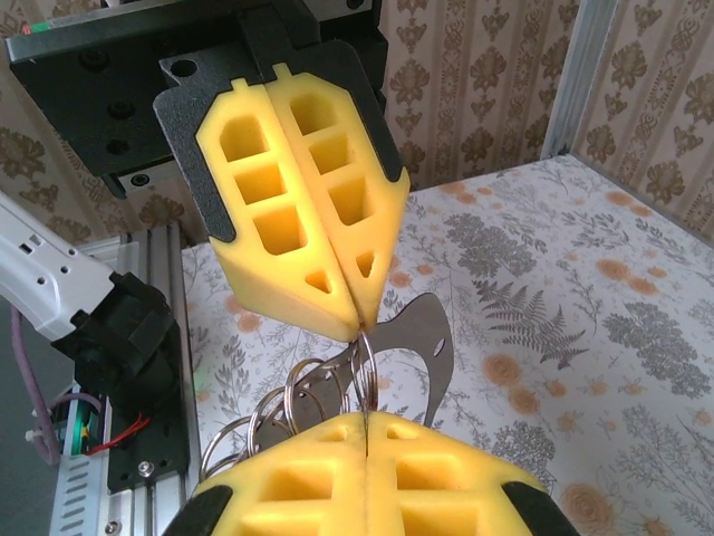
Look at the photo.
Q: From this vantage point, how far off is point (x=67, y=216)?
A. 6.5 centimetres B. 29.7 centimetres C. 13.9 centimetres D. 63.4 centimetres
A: D
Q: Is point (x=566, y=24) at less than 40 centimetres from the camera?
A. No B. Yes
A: A
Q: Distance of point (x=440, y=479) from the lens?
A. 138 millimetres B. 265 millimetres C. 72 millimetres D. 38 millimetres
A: C
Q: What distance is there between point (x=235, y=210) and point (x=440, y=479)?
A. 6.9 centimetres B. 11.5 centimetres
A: A
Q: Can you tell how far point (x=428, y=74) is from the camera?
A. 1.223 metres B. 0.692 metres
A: B
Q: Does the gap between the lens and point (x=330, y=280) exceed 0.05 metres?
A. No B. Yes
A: B
